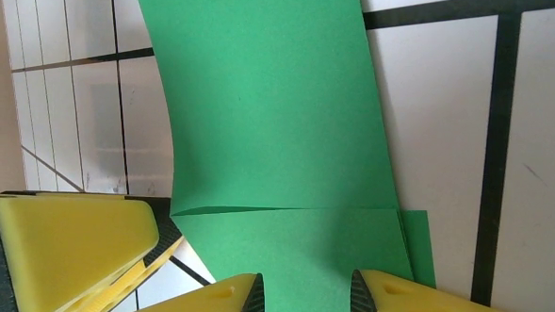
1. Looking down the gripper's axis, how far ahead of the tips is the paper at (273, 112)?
It's 3.6 cm.
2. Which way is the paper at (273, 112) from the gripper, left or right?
Pretty sure it's left.
